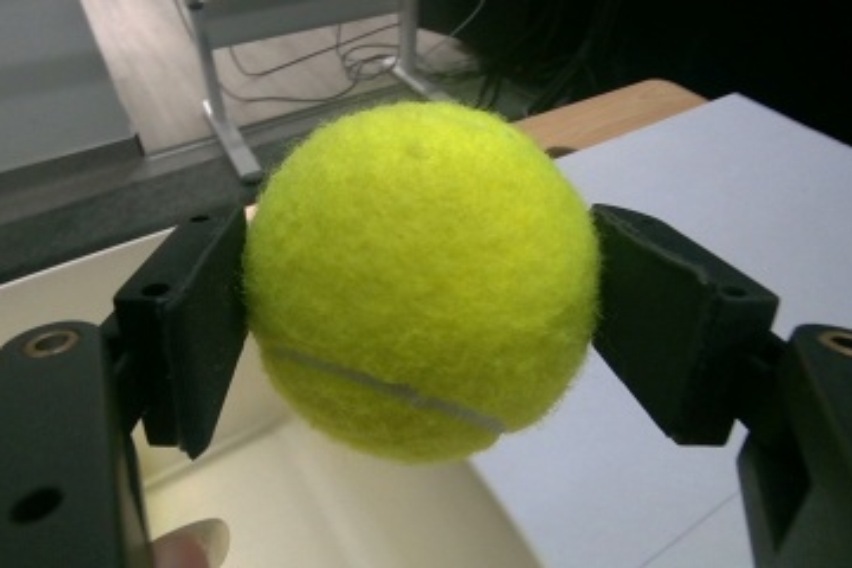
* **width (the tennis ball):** 6.8 centimeters
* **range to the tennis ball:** 8.5 centimeters
